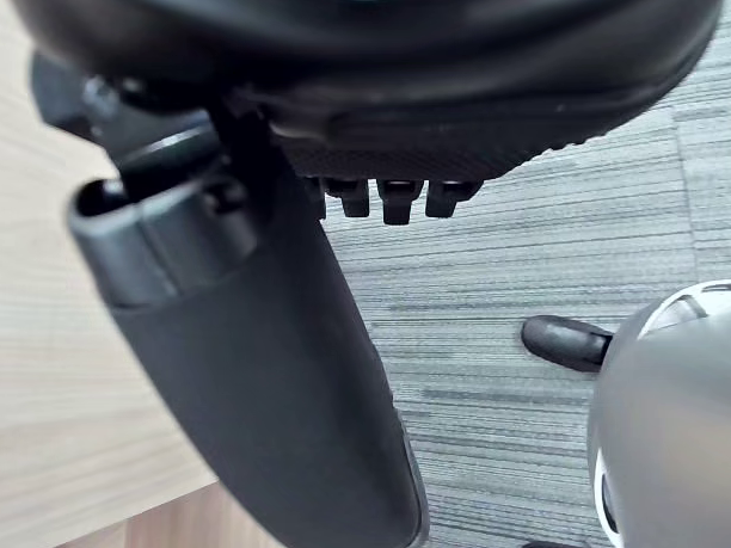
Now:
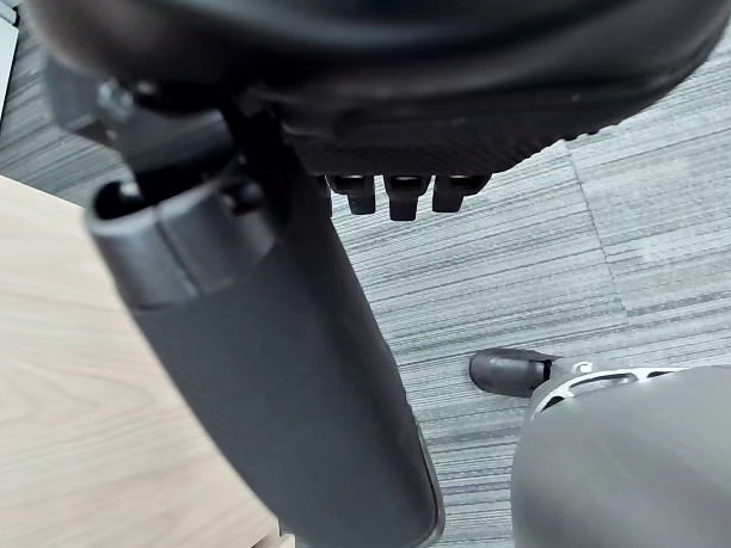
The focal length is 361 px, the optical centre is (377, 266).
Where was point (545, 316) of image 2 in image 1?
[613, 294]
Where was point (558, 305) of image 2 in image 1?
[630, 284]
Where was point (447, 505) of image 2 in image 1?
[473, 456]
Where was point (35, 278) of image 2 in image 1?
hidden
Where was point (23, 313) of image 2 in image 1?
hidden
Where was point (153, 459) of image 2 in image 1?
hidden
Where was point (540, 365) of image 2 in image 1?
[600, 340]
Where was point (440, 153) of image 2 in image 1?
on the gripper
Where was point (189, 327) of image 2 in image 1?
on the gripper
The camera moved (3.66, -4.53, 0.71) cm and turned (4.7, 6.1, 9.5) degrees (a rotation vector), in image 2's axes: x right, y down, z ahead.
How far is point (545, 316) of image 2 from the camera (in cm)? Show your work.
In image 1: (613, 294)
Lens distortion: small
Without the rotation = (613, 294) rotated by (-4.7, -6.1, -9.5) degrees = (566, 287)
Parallax in y = 287 - 316 = -29 px
Pixels from centre = 287 - 266 = 21 px
Depth = (focal length * move down - pixels from centre * move ahead) / parallax = (361 * (-4.53) - 21 * 0.71) / (-29) = (-1635.33 - 14.91) / (-29) = -1650.24 / (-29) = 56.9 cm
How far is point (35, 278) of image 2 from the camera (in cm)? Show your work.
In image 1: hidden, so can't triangulate
Depth by eye ≈ 33.6 cm
